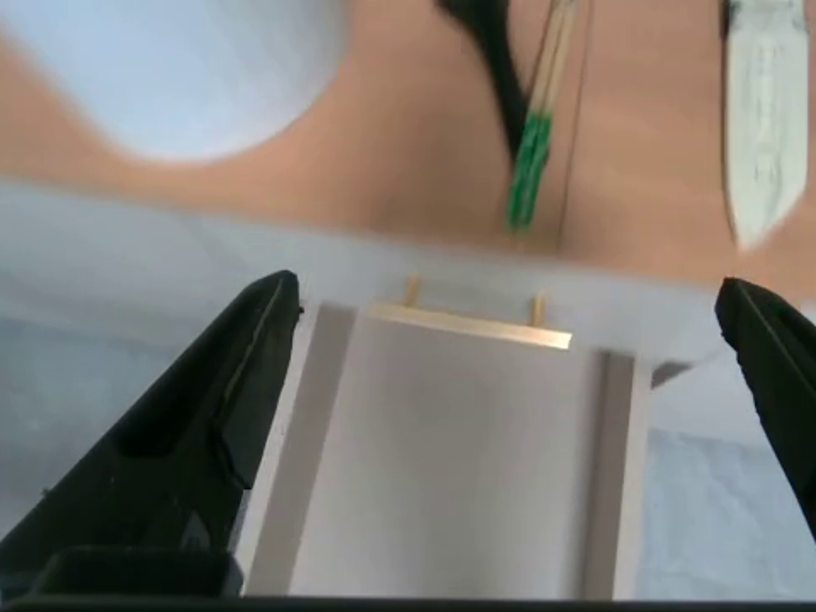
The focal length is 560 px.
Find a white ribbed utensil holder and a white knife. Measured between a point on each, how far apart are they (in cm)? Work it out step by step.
White ribbed utensil holder: pixel (184, 68), depth ≈ 21.8 cm
White knife: pixel (764, 118), depth ≈ 31.4 cm
Offset in the image plane ≈ 27.9 cm
Depth offset = 31.4 − 21.8 = 9.6 cm
Distance = √(offset in the image plane² + depth offset²) = √(27.9² + 9.6²) = 29.5 cm
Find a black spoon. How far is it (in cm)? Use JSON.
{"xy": [493, 41], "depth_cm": 32.2}
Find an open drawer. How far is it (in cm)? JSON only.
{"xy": [458, 459], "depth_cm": 64.6}
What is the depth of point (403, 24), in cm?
34.0
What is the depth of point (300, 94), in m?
0.28
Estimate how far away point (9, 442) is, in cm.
102.7
